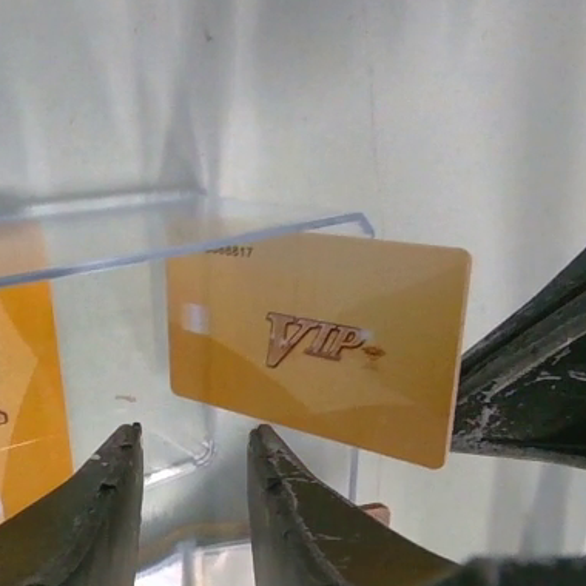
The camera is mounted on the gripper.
I'd like to know the width of the gold credit card at x=316, y=318. (Unit: cm)
approximately 5.1 cm
How far back from the lens is the gold credit card at x=316, y=318 (cm)?
approximately 16.6 cm
